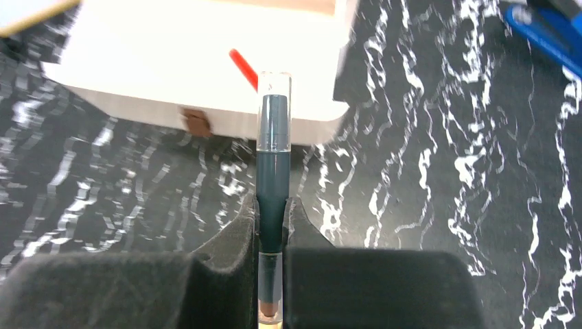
**Question:** What's the camera depth reading for the dark pencil at column 273, row 137 in centimetres? Number only.
**Answer:** 12.9

**Question:** Distance of pixel column 562, row 138 from the lens in centimetres? Number only.
**Answer:** 39.4

**Question:** What depth does the camera see pixel column 210, row 217 at in centimetres? Number only.
**Answer:** 37.3

**Question:** Estimate the distance from the camera to pixel column 228, row 212. (Unit: centimetres) Number only.
**Answer:** 37.4

**Question:** Which is further into the scene, pixel column 342, row 62 or pixel column 84, row 249?
**Answer:** pixel column 342, row 62

**Question:** how far away is pixel column 368, row 49 from the camera in this shot
(Unit: centimetres) Number only.
**Answer:** 43.5

